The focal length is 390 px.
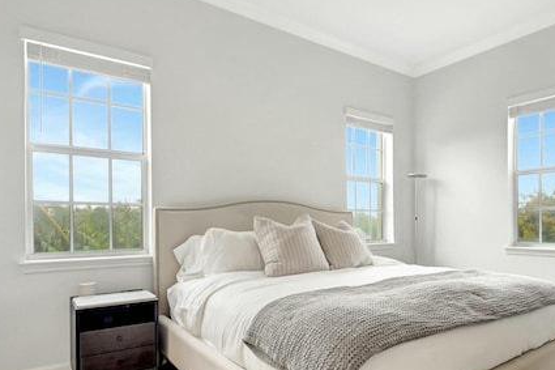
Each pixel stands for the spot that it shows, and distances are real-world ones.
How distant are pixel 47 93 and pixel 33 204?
75 cm

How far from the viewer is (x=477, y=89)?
4.07m

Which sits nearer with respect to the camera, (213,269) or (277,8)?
(213,269)

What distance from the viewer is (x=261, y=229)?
115 inches

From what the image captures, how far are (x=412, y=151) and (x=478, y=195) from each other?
3.48 feet

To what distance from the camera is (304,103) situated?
3914 mm

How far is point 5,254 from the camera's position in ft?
8.39

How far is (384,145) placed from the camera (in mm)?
4649

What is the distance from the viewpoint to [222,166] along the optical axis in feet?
11.1

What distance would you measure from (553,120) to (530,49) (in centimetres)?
73

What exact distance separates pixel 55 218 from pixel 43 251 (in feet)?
0.74

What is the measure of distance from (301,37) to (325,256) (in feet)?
7.23

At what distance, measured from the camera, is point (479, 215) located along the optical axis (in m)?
3.95

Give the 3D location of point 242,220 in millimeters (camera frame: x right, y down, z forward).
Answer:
(-283, 307, 3316)

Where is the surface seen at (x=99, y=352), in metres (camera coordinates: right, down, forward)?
(-1.02, 0.98, 2.32)

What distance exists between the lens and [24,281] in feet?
8.48

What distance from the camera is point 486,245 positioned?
3.85m

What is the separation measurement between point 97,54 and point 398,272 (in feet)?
8.45

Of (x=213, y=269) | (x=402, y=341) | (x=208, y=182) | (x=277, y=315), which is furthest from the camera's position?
(x=208, y=182)

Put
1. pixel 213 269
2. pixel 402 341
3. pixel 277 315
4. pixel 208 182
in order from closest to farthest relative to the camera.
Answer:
pixel 402 341 → pixel 277 315 → pixel 213 269 → pixel 208 182

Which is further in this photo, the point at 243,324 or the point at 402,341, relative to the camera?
the point at 243,324

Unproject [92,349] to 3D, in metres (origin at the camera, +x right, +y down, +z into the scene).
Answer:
(-1.06, 0.96, 2.30)

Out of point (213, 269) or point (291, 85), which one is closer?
point (213, 269)
